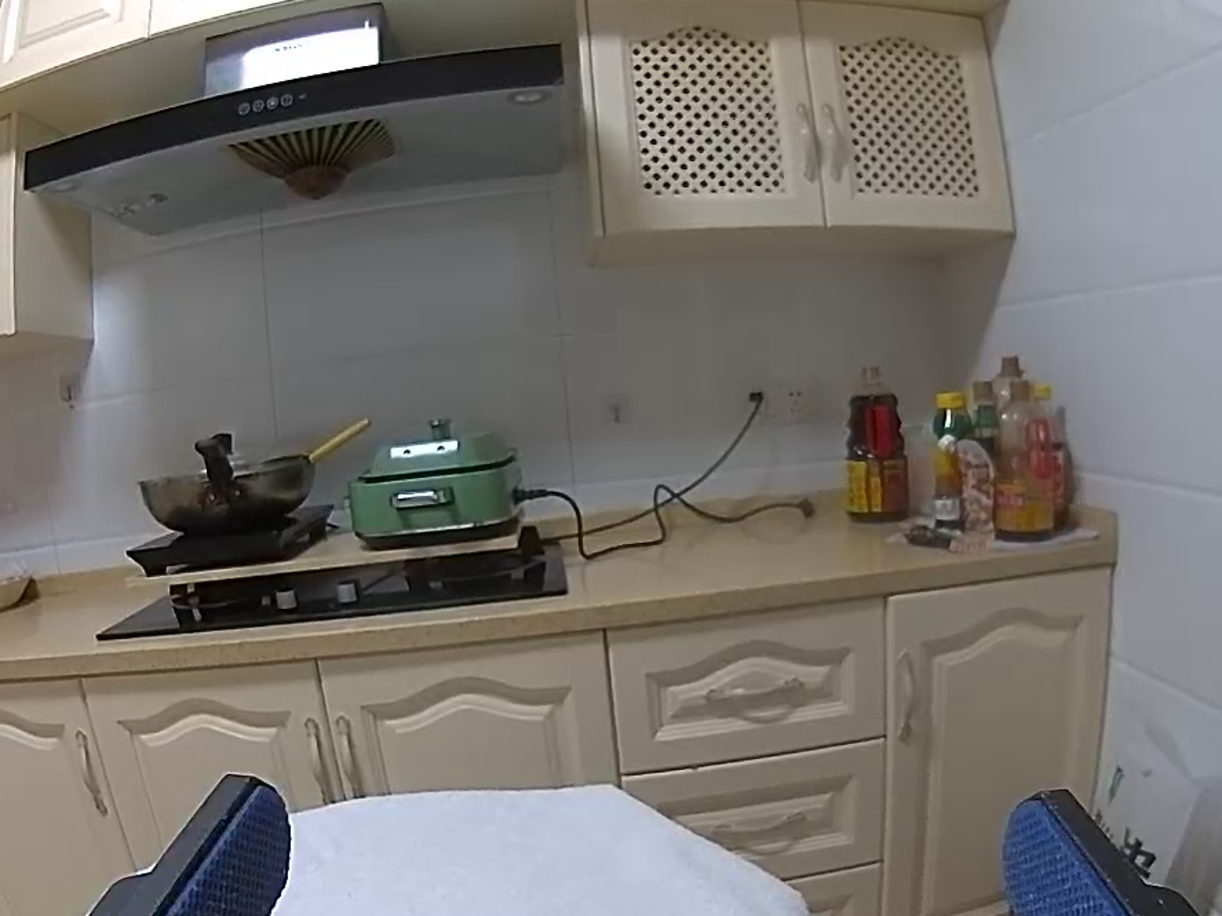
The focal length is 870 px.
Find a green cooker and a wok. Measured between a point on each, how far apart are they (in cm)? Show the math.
Green cooker: pixel (444, 485), depth ≈ 127.6 cm
Wok: pixel (222, 497), depth ≈ 126.7 cm
Difference across the image ≈ 37.5 cm
Depth difference = 127.6 - 126.7 = 0.9 cm
Total distance = √(difference across the image² + depth difference²) = √(37.5² + 0.9²) = 37.5 cm
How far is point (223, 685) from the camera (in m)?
1.175
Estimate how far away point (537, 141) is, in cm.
143.3
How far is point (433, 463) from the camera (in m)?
1.262
